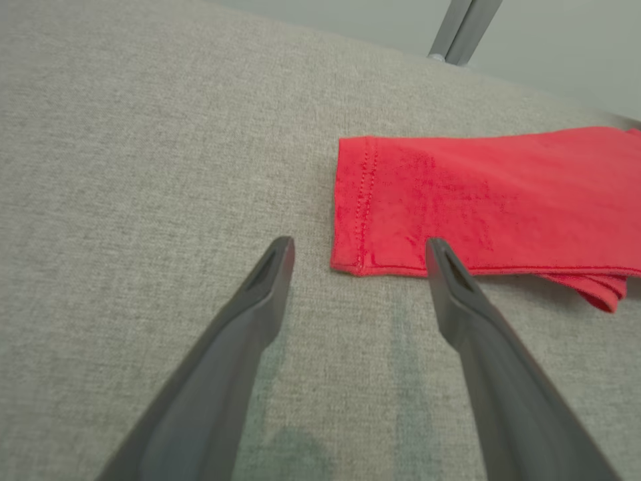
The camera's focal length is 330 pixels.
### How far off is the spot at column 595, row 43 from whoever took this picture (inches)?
The range from the camera to the spot at column 595, row 43 is 18.7 inches.

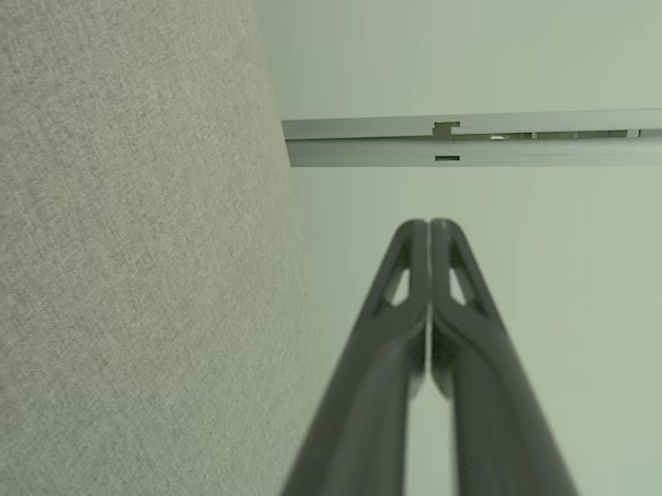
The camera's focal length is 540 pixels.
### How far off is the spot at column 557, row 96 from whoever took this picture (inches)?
The range from the camera to the spot at column 557, row 96 is 25.7 inches.

